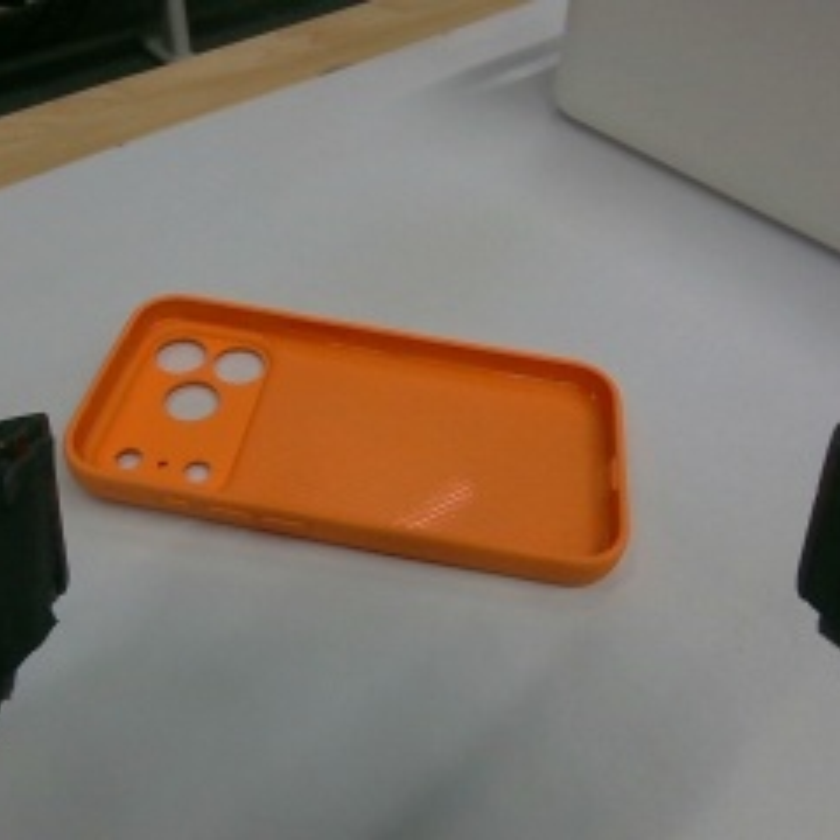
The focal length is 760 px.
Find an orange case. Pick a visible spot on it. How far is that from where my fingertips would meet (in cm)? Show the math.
Where the fingertips would meet: at (425, 471), depth ≈ 11.4 cm
Orange case: at (390, 442), depth ≈ 22.4 cm
Forward = object depth − fingertip depth = 22.4 − 11.4 = 11.0 cm
Right of the fingertips ≈ -0.1 cm
Down from the fingertips ≈ -0.1 cm
Straight-line distance = √(forward² + right² + down²) = √(11.0² + (-0.1)² + (-0.1)²) = 11.0 cm
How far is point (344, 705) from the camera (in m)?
0.17
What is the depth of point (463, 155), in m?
0.33
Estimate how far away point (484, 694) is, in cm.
17.7
